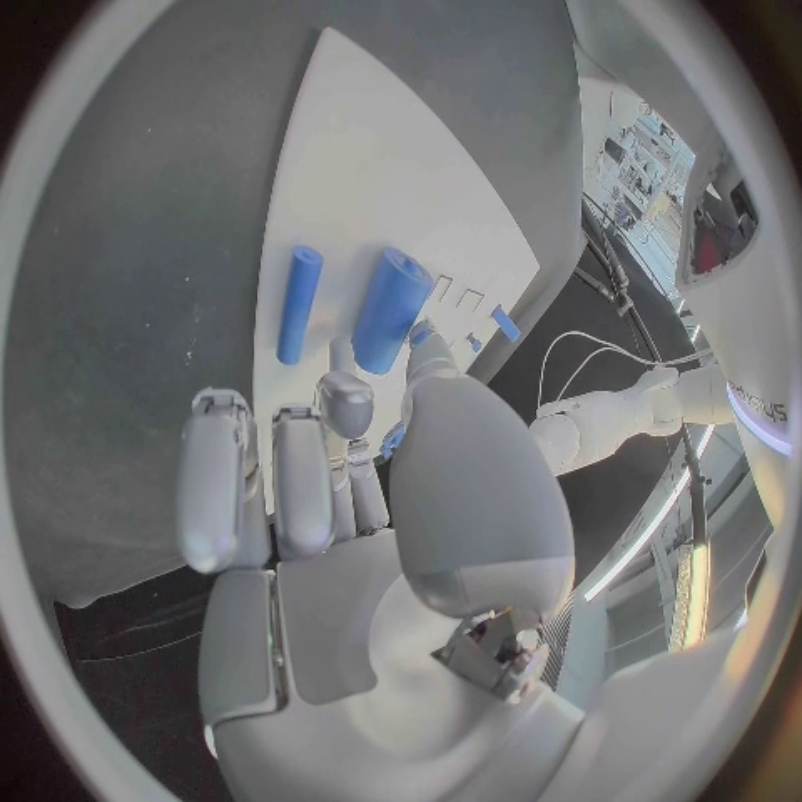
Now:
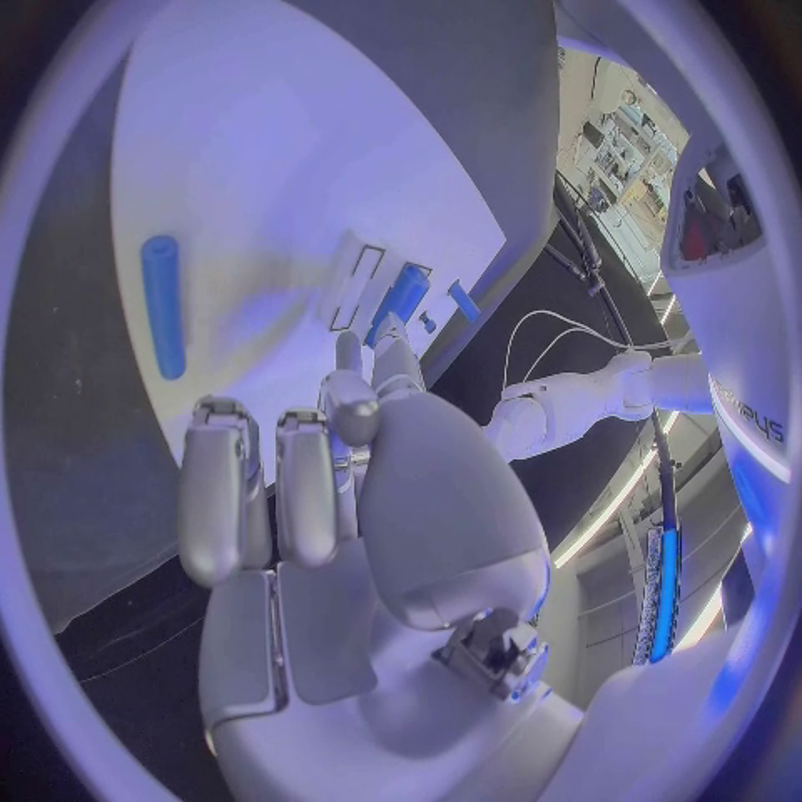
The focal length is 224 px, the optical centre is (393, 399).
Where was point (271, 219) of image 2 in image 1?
[377, 248]
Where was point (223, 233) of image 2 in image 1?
[344, 253]
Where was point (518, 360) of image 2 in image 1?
[552, 379]
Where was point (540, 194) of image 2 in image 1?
[568, 218]
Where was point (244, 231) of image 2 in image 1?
[358, 254]
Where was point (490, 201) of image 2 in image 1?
[527, 234]
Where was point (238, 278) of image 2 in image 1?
[347, 289]
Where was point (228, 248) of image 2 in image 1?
[345, 265]
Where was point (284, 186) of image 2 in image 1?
[390, 225]
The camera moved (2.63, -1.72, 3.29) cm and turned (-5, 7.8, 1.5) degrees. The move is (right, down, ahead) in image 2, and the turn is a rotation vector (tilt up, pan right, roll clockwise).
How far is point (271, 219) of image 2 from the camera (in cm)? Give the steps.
In image 1: (377, 248)
Lens distortion: too large to triangulate
Depth by eye ≈ 7.7 cm
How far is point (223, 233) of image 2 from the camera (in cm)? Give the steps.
In image 1: (344, 253)
Lens distortion: too large to triangulate
Depth by eye ≈ 6.5 cm
